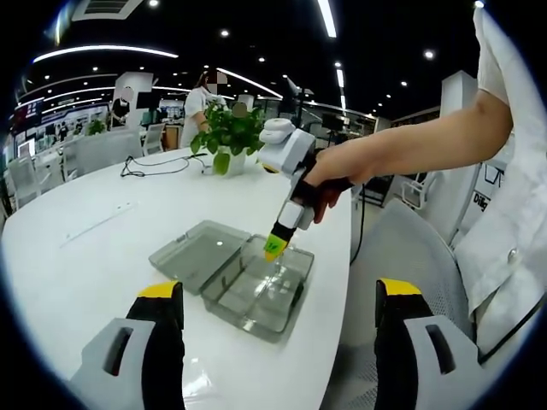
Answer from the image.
Q: I want to know how far the surface at x=273, y=251 is from the camera. (Unit: millimetres) No need to be exact.
A: 234 mm
Q: Camera-to-surface at x=168, y=143 range, in millimetres? No need to be exact.
A: 3533 mm
Q: At what distance from the camera does the surface at x=402, y=120 appear, in millimetres? No need to be exact.
A: 4241 mm
Q: Compute the depth of the surface at x=213, y=238 in camera coordinates. (Unit: millimetres) No need to be exact.
A: 319 mm
Q: The surface at x=168, y=143 and the surface at x=239, y=354: distance, in millimetres? No need to be exact.
A: 4516 mm
Q: the surface at x=123, y=225 or the surface at x=239, y=354 nearer to camera
A: the surface at x=239, y=354
Q: Judging from the image, how far is the surface at x=402, y=120 from the surface at x=397, y=222, in millimetres? No need to be exact.
A: 6038 mm
